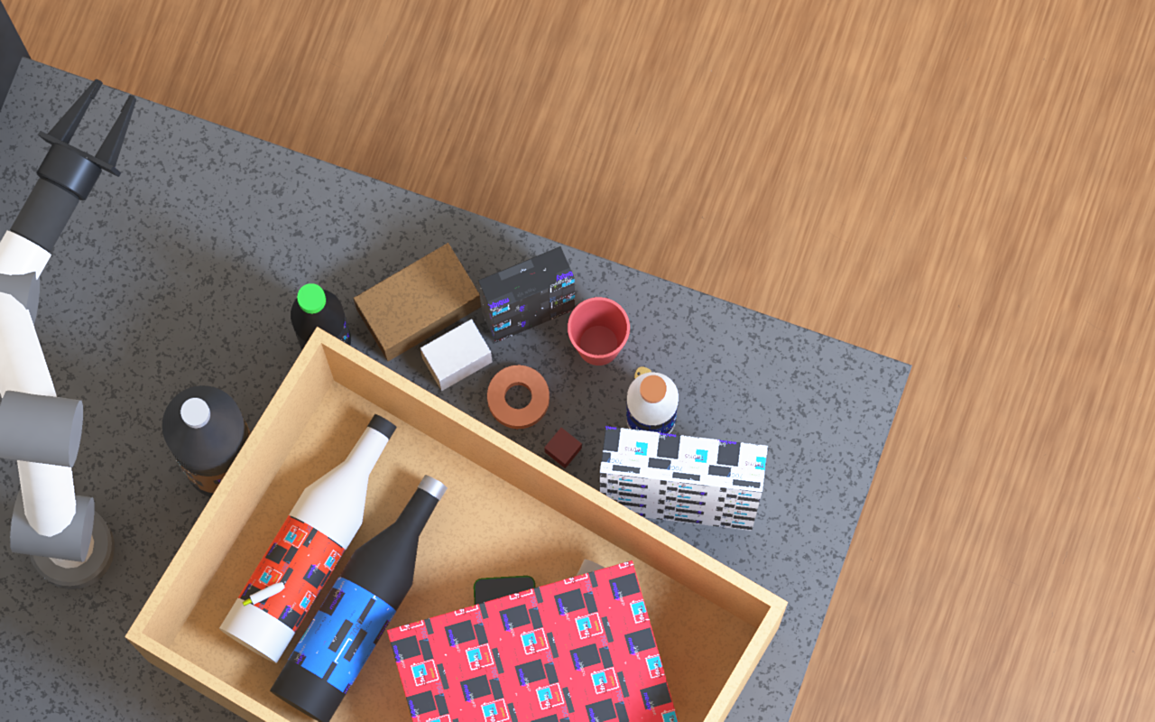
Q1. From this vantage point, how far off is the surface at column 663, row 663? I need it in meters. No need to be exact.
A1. 4.4m.

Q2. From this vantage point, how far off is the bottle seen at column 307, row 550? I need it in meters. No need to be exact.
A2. 4.3m.

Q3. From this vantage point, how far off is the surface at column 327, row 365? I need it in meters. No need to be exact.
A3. 4.4m.

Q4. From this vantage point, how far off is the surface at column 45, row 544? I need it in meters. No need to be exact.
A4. 4.2m.

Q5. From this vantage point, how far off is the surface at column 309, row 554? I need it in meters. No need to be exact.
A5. 4.3m.

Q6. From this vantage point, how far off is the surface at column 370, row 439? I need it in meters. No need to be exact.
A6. 4.4m.

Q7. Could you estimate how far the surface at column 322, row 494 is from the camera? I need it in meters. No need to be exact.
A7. 4.4m.

